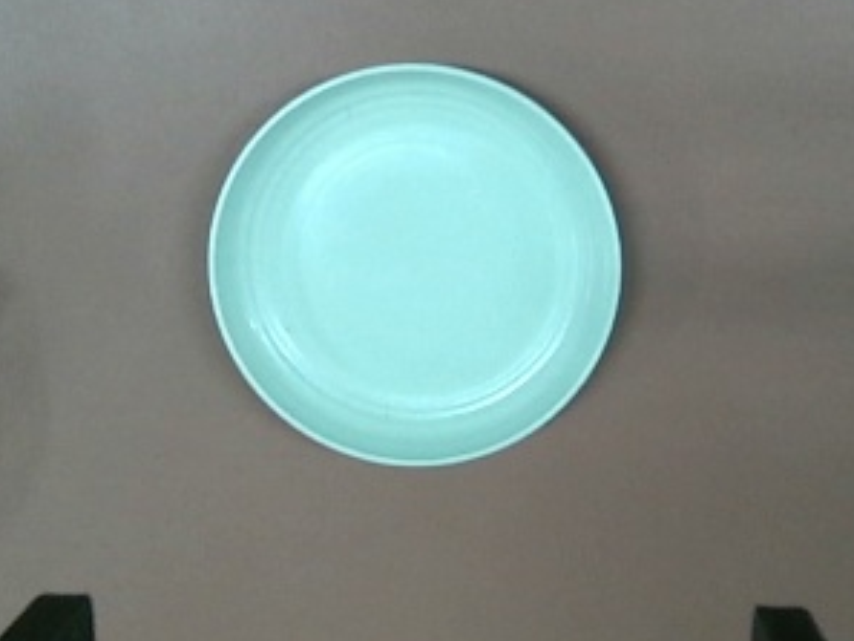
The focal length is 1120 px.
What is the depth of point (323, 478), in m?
0.59
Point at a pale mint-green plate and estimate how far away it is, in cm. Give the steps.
Location: (412, 228)
Opposite edges: (211, 264), (619, 264)
Size in the image = 619 - 211 = 408 px
Physical size ~ 19.8 cm
Depth = focal length * physical size / size in the image = 1120 * 19.8 / 408 = 54.4 cm
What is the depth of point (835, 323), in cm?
56.7
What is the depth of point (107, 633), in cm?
60.5
